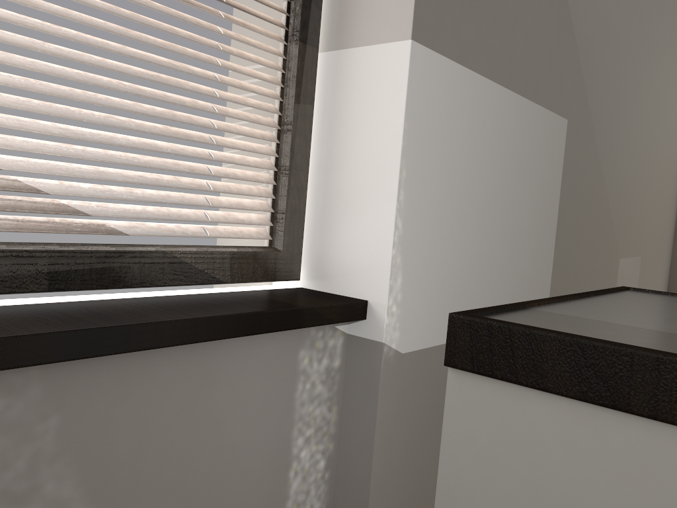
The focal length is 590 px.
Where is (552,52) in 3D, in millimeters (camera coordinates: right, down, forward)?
(740, -697, 2030)

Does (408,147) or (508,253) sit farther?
(508,253)

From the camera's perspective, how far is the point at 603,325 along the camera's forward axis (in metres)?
0.61

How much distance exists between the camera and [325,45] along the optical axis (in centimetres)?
154

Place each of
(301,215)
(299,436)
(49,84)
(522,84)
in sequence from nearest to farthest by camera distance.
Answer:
(49,84)
(299,436)
(301,215)
(522,84)

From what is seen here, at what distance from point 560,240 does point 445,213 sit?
925 millimetres

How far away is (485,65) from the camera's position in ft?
5.46

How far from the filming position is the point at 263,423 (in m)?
1.29

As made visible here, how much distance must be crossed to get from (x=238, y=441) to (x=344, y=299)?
406 millimetres

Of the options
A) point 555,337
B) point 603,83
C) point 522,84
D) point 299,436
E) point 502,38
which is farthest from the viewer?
point 603,83

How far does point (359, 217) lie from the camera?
1.47m

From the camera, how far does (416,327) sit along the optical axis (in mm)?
1530

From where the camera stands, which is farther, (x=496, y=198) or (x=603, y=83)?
(x=603, y=83)

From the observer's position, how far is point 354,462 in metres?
1.47

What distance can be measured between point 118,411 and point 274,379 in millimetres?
376

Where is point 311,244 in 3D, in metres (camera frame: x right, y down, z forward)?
(-0.07, -0.03, 1.57)

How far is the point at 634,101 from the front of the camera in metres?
2.90

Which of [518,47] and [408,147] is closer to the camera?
[408,147]

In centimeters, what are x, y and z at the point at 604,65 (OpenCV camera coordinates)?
(113, -80, 248)

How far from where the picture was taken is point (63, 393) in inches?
36.7

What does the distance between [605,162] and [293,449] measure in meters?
2.02

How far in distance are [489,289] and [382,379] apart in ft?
1.93

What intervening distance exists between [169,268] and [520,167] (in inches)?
48.0
